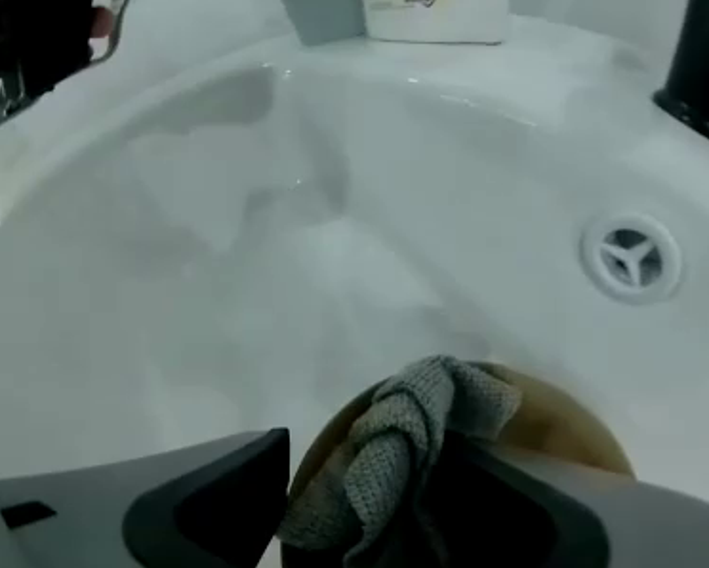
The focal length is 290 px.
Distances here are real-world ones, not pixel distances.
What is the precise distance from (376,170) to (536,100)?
0.304ft

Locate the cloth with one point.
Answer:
(393, 452)

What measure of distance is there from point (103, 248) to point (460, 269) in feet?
0.841

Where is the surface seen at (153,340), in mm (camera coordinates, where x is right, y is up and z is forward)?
(-153, -42, 192)

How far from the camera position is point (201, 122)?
0.190 m

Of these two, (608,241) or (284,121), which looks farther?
(284,121)

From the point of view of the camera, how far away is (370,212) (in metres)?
0.176

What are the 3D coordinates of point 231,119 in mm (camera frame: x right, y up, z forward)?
(-96, 128, 196)

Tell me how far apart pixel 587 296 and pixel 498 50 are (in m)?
0.120

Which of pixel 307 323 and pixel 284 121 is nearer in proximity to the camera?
pixel 307 323

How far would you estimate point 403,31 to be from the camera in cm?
12.5

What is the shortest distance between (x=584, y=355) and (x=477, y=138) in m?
0.091

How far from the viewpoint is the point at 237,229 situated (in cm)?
21.5

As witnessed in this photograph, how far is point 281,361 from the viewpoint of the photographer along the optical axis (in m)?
0.169

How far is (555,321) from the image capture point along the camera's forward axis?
0.096 metres

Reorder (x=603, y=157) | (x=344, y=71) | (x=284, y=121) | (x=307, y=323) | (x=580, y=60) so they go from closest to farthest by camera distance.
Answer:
(x=603, y=157)
(x=580, y=60)
(x=344, y=71)
(x=307, y=323)
(x=284, y=121)

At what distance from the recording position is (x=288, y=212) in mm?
214

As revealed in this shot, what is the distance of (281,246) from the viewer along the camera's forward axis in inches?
8.17
